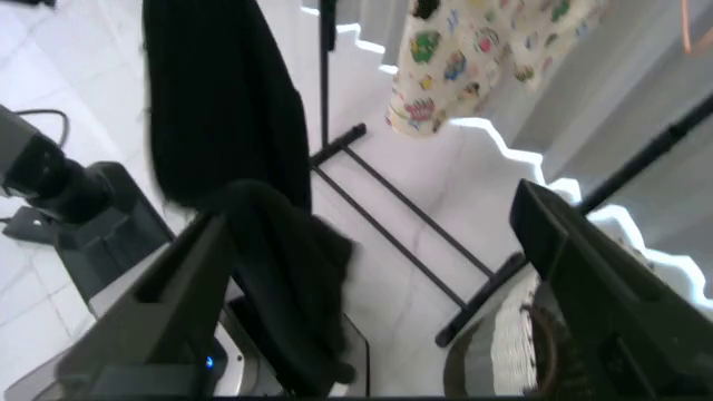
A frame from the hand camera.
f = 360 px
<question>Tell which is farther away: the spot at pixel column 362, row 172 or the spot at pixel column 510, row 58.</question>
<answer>The spot at pixel column 362, row 172.</answer>
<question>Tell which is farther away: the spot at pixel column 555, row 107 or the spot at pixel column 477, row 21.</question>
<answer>The spot at pixel column 555, row 107.</answer>
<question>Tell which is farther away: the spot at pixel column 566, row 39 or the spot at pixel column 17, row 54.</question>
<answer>The spot at pixel column 17, row 54.</answer>
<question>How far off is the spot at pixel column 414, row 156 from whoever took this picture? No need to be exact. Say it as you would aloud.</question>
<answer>One thousand three hundred twenty-nine millimetres.</answer>
